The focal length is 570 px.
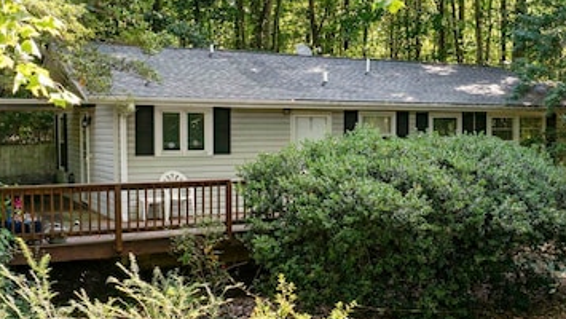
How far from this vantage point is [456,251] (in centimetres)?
666

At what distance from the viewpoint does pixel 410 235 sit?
628 cm

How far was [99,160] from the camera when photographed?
12.8 metres

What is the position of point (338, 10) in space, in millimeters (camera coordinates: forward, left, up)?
(26016, -2579, 6763)

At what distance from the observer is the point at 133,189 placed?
9098 mm

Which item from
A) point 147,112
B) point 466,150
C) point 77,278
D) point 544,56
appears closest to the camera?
point 466,150

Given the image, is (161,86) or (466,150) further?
(161,86)

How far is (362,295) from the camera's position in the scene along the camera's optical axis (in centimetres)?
646

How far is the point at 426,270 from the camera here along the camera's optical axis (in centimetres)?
642

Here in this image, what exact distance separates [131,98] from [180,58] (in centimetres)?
410

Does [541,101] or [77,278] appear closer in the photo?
[77,278]

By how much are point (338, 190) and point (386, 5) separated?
356 cm

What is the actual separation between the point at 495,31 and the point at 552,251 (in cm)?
2151

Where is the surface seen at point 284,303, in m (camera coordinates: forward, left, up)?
(4.06, -0.02, -1.02)

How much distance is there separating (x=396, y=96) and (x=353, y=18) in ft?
32.2

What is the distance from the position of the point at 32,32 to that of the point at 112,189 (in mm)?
6401

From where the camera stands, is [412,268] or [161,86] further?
[161,86]

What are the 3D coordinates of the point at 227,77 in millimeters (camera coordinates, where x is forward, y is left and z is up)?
(13123, 1208, 1833)

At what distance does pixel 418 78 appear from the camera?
15.9 m

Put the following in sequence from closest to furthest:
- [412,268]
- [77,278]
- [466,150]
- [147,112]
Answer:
[412,268]
[466,150]
[77,278]
[147,112]

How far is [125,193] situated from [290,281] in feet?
17.9

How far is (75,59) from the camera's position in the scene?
781 centimetres

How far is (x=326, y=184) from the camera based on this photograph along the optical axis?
6797 millimetres
